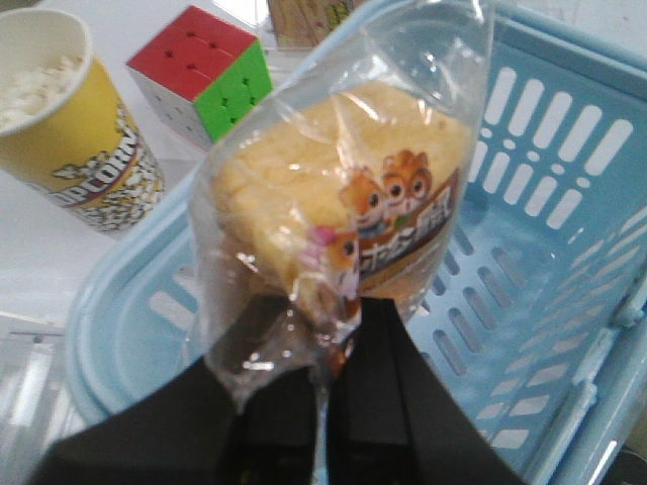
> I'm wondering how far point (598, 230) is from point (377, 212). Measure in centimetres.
28.8
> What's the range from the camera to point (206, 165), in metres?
0.126
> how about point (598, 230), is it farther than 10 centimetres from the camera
Yes.
